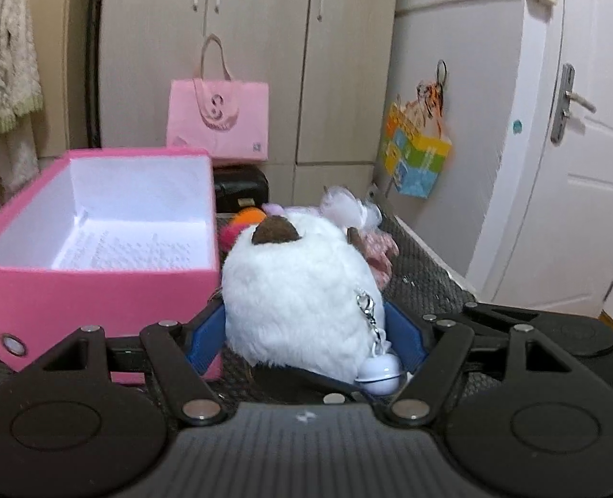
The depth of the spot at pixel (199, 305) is 23cm.
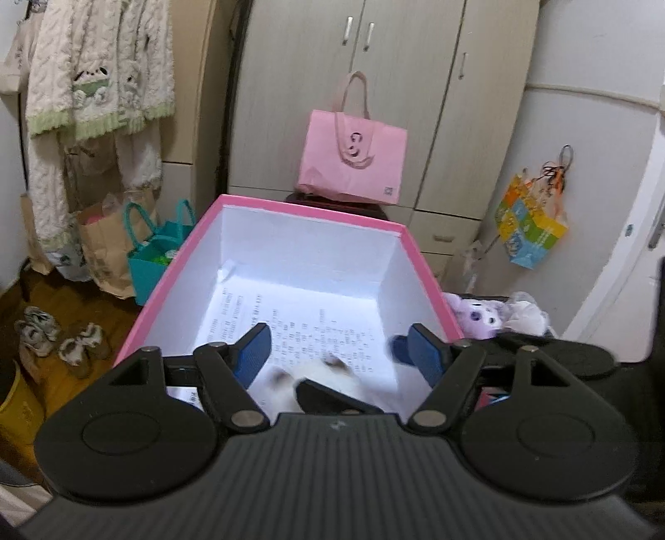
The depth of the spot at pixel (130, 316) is 103cm.
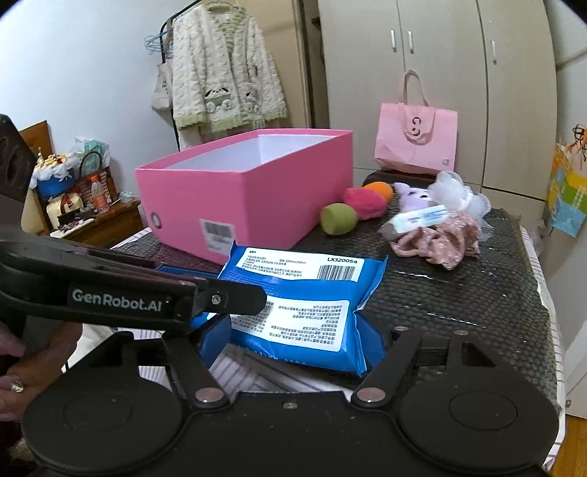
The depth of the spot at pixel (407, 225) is 28cm.
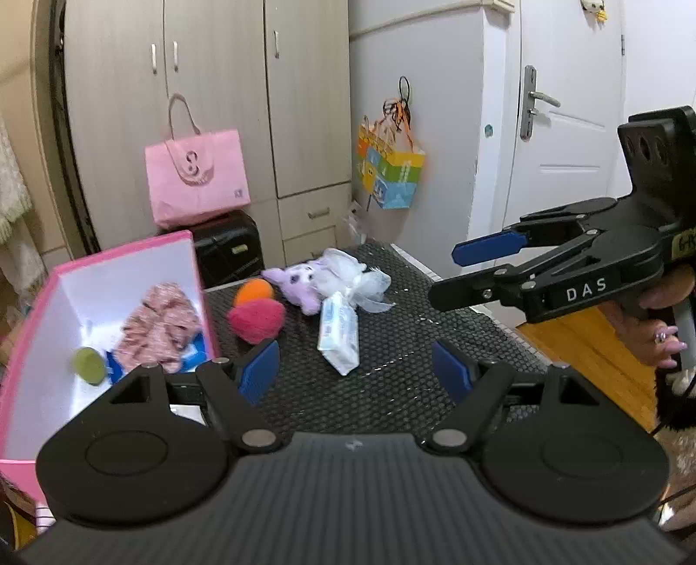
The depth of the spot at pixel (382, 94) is 103cm.
